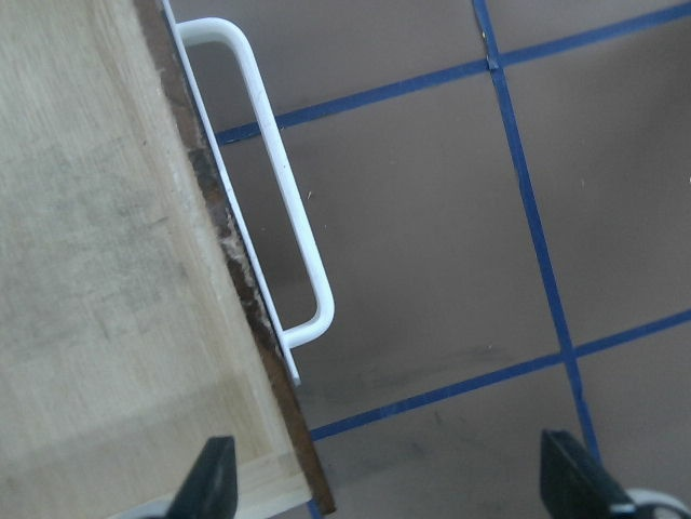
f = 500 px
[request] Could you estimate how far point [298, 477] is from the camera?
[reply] 0.25 metres.
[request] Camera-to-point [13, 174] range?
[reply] 0.25 metres.
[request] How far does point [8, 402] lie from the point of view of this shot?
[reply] 0.25 metres.
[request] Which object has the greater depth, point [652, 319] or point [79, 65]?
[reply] Point [652, 319].
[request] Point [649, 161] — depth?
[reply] 0.40 metres.
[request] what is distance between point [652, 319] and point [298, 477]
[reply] 0.33 metres.
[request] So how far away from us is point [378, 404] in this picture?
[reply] 0.40 metres.
